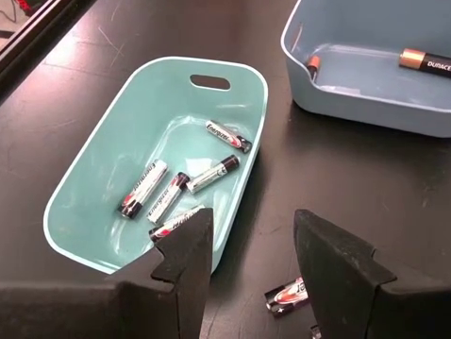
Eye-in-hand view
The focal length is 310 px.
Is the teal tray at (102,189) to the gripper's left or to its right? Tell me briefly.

Left.

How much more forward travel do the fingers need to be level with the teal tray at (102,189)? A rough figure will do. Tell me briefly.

Approximately 97 mm.

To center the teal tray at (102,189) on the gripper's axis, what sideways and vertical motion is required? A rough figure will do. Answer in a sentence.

Move the gripper 96 mm to the left and 28 mm down.

